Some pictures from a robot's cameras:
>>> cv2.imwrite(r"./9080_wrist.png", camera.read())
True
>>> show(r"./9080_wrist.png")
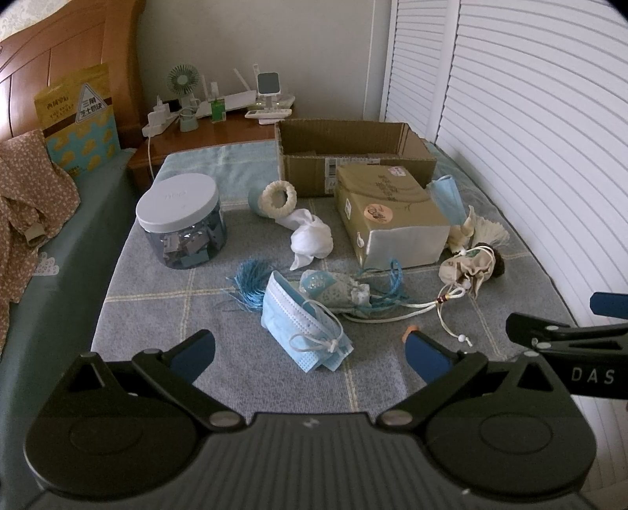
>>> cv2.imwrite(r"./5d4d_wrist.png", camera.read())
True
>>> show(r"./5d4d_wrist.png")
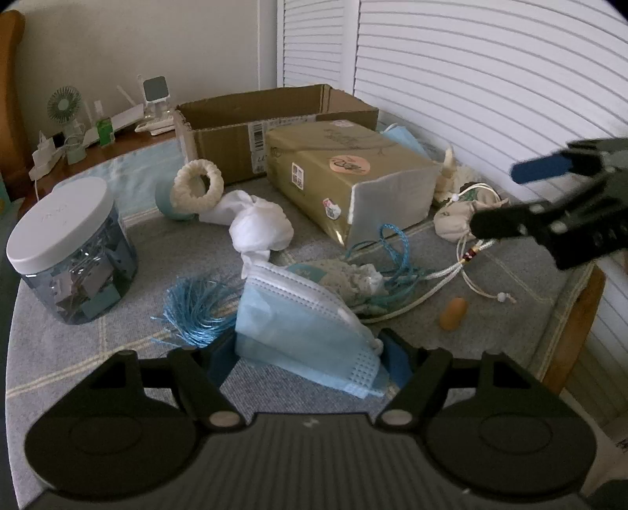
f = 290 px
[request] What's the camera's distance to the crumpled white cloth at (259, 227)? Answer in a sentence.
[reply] The crumpled white cloth at (259, 227) has a depth from the camera of 19.4 centimeters.
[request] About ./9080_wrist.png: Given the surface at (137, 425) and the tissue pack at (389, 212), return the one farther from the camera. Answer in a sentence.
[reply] Comparing the tissue pack at (389, 212) and the surface at (137, 425), the more distant object is the tissue pack at (389, 212).
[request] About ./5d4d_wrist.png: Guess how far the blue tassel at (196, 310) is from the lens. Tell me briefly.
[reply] The depth of the blue tassel at (196, 310) is 17.7 centimeters.
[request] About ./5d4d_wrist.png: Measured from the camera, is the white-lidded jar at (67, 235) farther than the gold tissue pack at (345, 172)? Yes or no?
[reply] No
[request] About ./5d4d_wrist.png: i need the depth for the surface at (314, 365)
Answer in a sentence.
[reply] The camera's distance to the surface at (314, 365) comes out to 12.2 centimeters.
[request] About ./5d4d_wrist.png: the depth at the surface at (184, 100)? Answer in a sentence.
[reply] Judging by eye, the surface at (184, 100) is 78.1 centimeters from the camera.
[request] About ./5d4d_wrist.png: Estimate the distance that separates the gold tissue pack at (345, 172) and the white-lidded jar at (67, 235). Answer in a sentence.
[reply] Going straight from the gold tissue pack at (345, 172) to the white-lidded jar at (67, 235) covers 18.3 centimeters.
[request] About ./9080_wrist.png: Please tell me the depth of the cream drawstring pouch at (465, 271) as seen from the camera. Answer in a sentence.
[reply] The distance between the lens and the cream drawstring pouch at (465, 271) is 24.5 centimeters.
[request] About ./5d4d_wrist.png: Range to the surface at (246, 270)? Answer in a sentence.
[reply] The distance from the camera to the surface at (246, 270) is 20.2 centimeters.
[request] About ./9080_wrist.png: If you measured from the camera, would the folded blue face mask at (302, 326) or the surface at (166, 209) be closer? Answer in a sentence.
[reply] Of the two, the folded blue face mask at (302, 326) and the surface at (166, 209), the one nearest the camera is the folded blue face mask at (302, 326).
